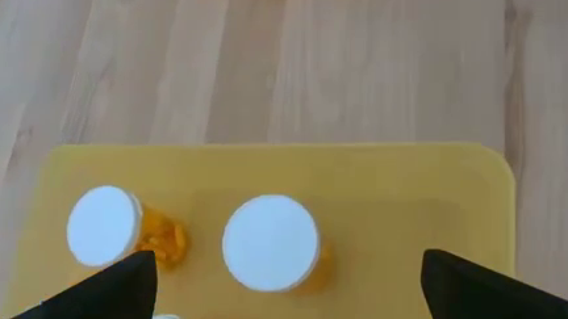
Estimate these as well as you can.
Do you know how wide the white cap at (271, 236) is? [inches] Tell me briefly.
The true width of the white cap at (271, 236) is 1.8 inches.

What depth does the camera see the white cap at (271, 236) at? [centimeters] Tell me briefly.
From the lens, the white cap at (271, 236) is about 19.2 centimeters away.

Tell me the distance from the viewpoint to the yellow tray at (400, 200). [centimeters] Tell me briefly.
From where the picture was taken, the yellow tray at (400, 200) is about 24.2 centimeters away.

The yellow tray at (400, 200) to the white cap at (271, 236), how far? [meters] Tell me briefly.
The distance from the yellow tray at (400, 200) to the white cap at (271, 236) is 0.092 meters.

